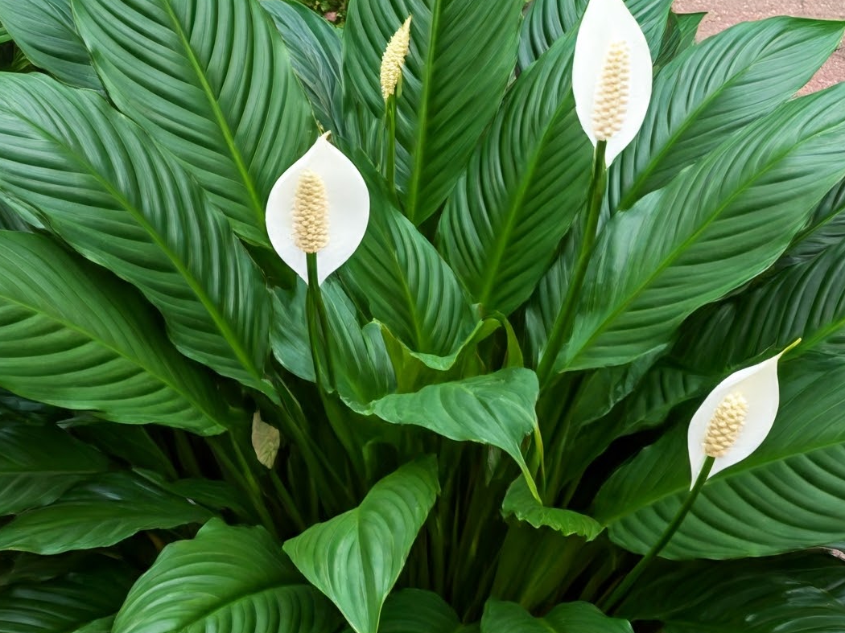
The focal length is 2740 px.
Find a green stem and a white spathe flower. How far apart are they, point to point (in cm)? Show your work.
Green stem: at (579, 268), depth ≈ 192.2 cm
White spathe flower: at (612, 68), depth ≈ 168.1 cm
Difference across the image ≈ 11.9 cm
Depth difference = 192.2 − 168.1 = 24.1 cm
Distance = √(difference across the image² + depth difference²) = √(11.9² + 24.1²) = 26.9 cm
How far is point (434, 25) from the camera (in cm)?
220.7
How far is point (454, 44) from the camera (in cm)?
220.4
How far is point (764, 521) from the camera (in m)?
1.905
